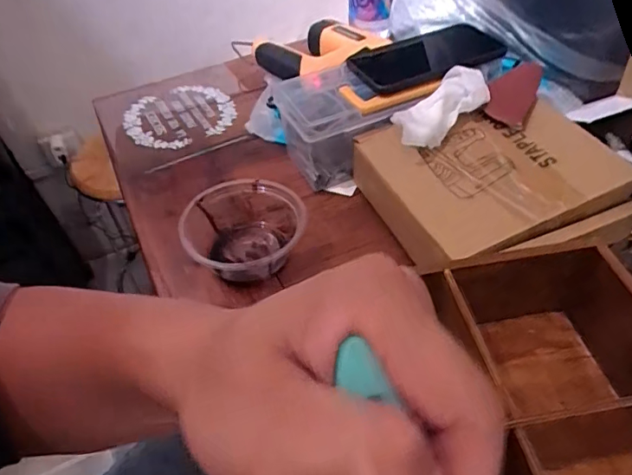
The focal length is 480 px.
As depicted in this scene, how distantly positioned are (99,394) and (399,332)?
0.156 metres

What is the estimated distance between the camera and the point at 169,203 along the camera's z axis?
1.777 feet

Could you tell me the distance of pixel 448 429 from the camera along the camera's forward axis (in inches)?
5.10

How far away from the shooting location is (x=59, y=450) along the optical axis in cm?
29.2

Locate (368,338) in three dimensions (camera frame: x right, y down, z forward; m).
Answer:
(0.015, 0.028, 0.136)

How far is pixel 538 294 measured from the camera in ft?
1.272

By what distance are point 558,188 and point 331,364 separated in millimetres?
349

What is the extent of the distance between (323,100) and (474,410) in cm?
47.1

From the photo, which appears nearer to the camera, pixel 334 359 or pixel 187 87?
pixel 334 359

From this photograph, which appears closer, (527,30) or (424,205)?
(424,205)

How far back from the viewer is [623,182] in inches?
16.09

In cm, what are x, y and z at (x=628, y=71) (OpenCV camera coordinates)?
(32.8, -17.4, 50.6)

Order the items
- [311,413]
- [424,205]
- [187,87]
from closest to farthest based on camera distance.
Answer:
[311,413], [424,205], [187,87]

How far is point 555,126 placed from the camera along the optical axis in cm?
45.6

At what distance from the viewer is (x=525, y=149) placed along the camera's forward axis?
44.8 centimetres

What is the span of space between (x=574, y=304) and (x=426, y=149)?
0.626ft

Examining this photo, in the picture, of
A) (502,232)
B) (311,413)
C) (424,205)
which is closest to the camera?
(311,413)

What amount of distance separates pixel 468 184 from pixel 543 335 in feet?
0.468

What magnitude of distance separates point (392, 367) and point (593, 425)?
215 millimetres

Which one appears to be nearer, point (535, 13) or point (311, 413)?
point (311, 413)

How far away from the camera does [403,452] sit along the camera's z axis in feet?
0.382

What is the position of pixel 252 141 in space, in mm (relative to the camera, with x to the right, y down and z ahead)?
(-82, -124, 625)

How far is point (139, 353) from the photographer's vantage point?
0.194 m
